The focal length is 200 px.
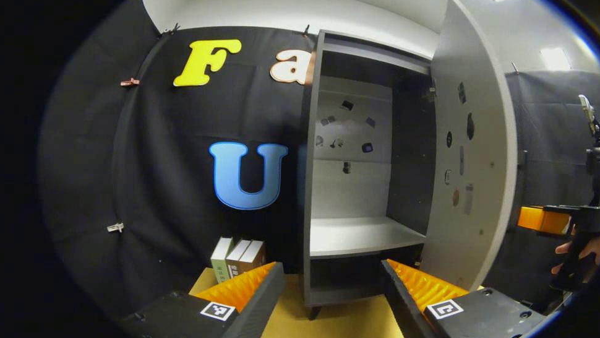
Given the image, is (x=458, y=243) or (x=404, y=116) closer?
(x=458, y=243)

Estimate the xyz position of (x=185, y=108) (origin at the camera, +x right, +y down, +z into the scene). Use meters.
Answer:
(-0.516, -0.299, 0.738)

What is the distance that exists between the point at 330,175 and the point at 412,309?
67.4 centimetres

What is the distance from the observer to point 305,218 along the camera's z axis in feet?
1.345

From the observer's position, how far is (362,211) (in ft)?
2.472

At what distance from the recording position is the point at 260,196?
82.3 cm

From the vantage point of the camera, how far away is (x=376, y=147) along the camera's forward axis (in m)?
0.758

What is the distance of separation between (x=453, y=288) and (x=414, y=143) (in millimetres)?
628

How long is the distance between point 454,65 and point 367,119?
17.38 inches

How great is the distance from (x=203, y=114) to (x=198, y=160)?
219mm

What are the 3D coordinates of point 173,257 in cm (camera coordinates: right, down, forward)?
(-63.8, 46.9, 73.0)

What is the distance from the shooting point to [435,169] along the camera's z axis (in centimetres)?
47.2

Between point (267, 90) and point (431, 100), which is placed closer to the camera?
point (431, 100)

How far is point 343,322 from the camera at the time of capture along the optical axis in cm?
42.9

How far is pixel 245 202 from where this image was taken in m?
0.811

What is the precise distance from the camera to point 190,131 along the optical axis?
2.464ft

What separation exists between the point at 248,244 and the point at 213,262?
158 mm

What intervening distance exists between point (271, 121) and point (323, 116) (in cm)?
23.3

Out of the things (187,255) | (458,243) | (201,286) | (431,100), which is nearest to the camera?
(458,243)

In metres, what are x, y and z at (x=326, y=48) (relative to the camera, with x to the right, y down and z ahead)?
(0.060, -0.376, 0.448)

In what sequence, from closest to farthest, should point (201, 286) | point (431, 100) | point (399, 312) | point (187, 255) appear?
point (399, 312), point (431, 100), point (201, 286), point (187, 255)

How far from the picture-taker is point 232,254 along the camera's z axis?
0.505m
